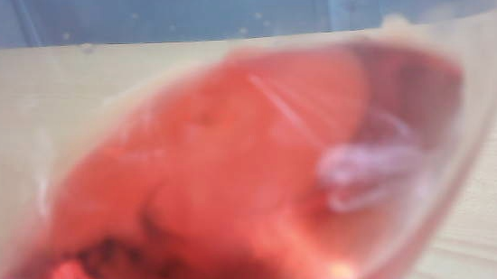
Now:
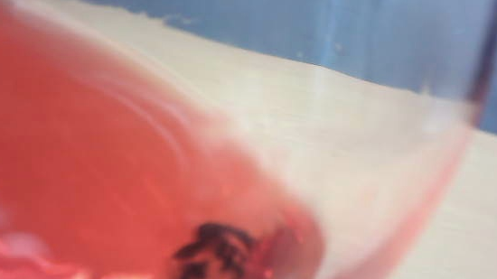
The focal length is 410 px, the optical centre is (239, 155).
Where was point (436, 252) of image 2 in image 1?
[476, 169]
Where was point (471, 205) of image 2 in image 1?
out of view
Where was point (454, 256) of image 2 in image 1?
out of view
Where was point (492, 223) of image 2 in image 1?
out of view
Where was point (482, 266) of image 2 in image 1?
out of view
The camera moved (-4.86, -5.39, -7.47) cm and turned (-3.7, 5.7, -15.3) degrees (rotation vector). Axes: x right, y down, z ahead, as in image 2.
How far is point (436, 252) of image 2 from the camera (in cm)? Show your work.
Same point in image 1: (476, 169)
Lens distortion: small
With the camera's turn undone = (476, 169) rotated by (3.7, -5.7, 15.3) degrees = (416, 196)
Disparity in y = 196 - 252 = -56 px
Pixels from centre = 196 - 155 = 41 px
Depth = (focal length * move down - pixels from centre * move ahead) / disparity = (410 * (-5.39) - 41 * (-7.47)) / (-56) = (-2209.9 - (-306.27)) / (-56) = -1903.63 / (-56) = 34.0 cm
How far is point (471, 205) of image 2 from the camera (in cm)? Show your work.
Same point in image 1: out of view, so can't triangulate
Depth ~ 40.1 cm
